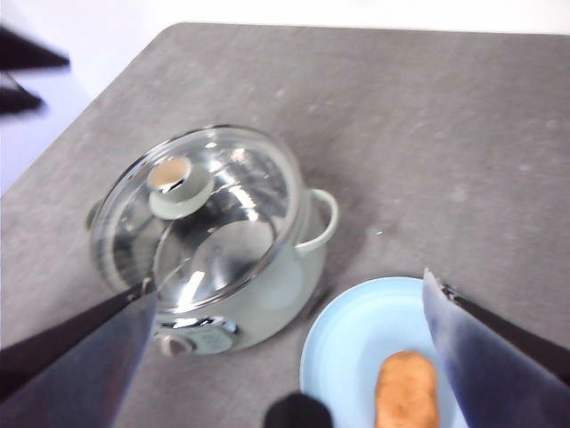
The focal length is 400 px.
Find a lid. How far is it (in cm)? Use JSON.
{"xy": [163, 231], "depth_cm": 44.4}
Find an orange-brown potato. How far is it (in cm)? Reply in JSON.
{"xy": [406, 387], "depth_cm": 35.9}
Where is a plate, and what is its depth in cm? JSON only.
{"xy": [375, 320], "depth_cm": 41.6}
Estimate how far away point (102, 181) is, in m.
0.663
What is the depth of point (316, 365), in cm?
40.9
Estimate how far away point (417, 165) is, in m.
0.517
